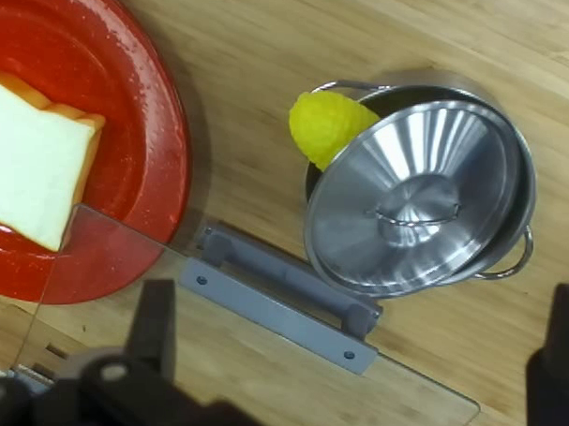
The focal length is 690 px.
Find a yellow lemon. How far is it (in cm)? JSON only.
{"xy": [328, 118], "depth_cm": 33.0}
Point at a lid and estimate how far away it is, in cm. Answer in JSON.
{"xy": [415, 190], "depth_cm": 35.0}
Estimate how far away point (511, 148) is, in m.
0.353
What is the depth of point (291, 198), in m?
0.460
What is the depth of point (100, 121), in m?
0.448
